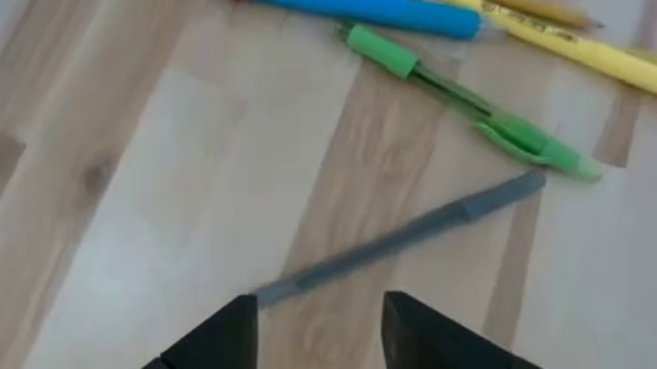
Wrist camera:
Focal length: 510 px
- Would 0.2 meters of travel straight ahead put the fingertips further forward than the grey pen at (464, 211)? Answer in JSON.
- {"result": true}
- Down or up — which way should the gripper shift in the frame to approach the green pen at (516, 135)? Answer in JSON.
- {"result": "up"}
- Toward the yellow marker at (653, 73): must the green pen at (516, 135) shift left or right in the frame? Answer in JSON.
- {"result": "right"}
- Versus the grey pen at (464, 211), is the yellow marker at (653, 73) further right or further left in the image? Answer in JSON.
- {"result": "right"}
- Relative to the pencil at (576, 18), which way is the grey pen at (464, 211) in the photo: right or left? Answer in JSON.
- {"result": "left"}
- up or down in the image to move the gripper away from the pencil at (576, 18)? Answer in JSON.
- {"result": "down"}
